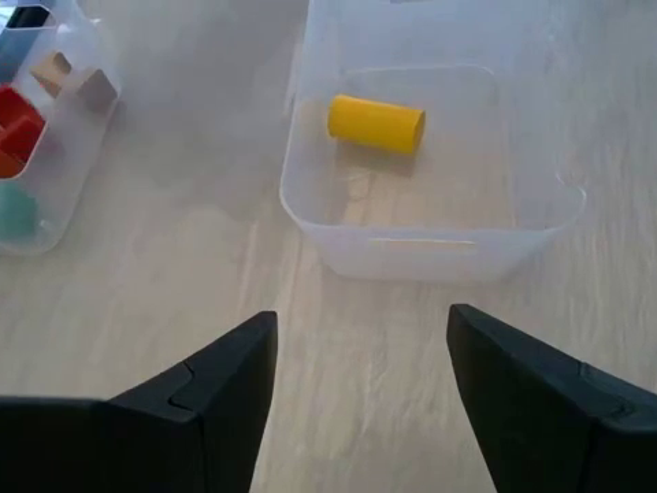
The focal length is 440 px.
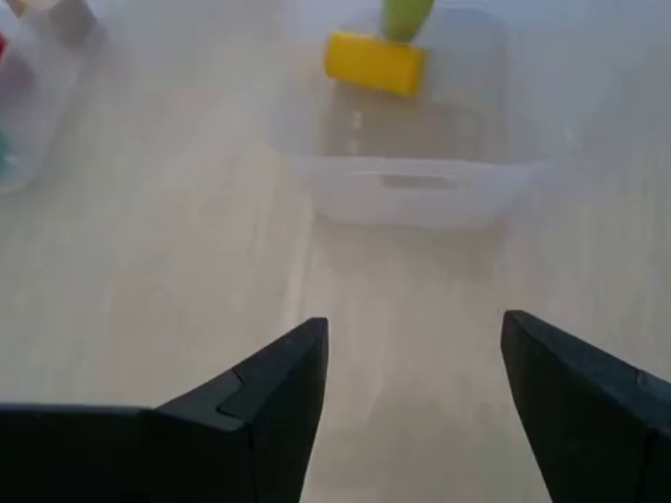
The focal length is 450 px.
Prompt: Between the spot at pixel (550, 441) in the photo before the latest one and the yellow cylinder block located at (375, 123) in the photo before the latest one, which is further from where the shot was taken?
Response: The yellow cylinder block located at (375, 123) in the photo before the latest one.

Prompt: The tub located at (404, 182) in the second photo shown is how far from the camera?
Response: ~212 millimetres.

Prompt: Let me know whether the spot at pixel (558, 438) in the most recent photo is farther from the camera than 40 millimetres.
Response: Yep.

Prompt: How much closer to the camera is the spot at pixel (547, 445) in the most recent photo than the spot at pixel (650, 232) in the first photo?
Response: 189 millimetres.

